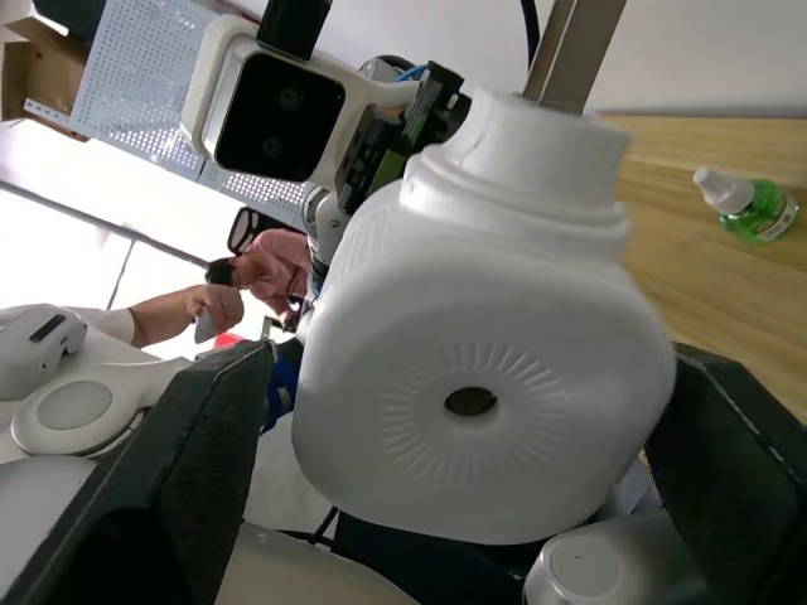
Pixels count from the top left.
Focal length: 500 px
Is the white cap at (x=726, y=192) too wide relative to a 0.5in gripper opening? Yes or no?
Yes.
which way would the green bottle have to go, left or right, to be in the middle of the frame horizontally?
Left.
